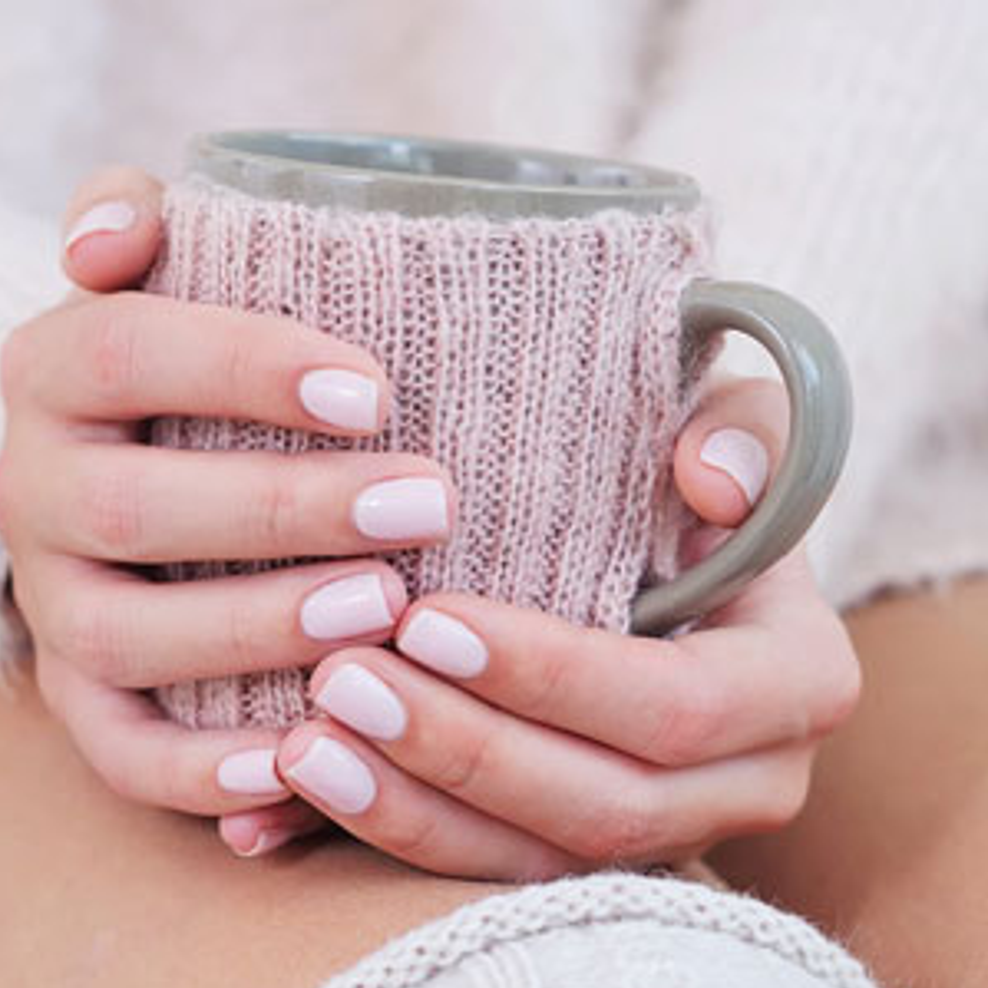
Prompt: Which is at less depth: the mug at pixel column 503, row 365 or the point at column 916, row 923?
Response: The mug at pixel column 503, row 365.

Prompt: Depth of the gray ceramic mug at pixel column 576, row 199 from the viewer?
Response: Its depth is about 49.1cm.

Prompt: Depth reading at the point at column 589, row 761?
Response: 52.8cm, roughly.

